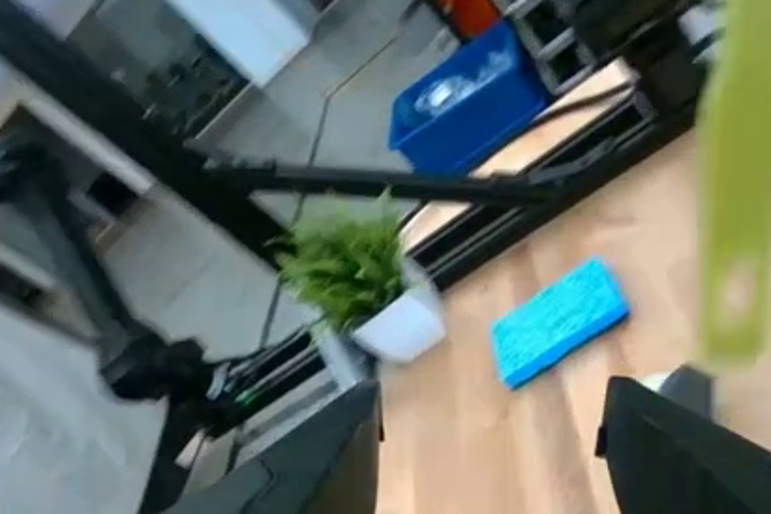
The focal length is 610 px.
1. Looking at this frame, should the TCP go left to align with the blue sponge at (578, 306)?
Nope
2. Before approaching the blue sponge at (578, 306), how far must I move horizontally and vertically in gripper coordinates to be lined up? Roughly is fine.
Right: 0.10 m, down: 0.10 m
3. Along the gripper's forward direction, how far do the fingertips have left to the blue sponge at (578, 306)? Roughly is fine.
0.31 m
